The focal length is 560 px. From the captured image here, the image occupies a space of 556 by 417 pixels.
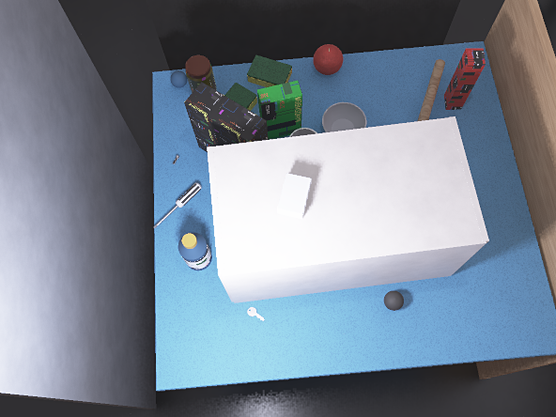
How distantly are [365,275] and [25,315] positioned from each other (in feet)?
2.093

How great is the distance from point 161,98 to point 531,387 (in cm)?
141.2

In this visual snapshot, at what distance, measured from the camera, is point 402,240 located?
1.028 meters

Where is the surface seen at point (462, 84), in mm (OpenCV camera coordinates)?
(424, -286, 1295)

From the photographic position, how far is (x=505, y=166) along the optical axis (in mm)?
1342

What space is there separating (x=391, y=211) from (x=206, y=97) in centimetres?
45.8

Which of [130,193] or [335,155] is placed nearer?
[335,155]

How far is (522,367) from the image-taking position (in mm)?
1442

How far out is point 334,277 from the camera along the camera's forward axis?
1.128 metres

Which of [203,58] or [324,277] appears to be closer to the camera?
[324,277]

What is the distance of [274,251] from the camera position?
3.366ft

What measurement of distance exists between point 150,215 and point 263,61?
764 mm

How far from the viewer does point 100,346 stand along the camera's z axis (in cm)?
127.6

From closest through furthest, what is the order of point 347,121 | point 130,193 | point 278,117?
point 278,117 → point 347,121 → point 130,193

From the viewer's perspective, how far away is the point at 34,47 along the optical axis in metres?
1.055

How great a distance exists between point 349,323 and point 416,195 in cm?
33.3

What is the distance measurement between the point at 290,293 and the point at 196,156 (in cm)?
41.5

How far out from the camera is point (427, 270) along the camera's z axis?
3.858 ft

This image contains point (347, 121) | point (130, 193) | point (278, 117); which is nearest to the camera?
point (278, 117)

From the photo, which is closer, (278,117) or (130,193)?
(278,117)

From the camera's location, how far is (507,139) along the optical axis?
1368 millimetres

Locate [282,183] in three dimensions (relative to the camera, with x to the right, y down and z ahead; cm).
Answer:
(0.8, -4.8, 107.4)

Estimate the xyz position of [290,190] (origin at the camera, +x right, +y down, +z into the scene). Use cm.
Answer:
(2.3, -3.4, 103.9)
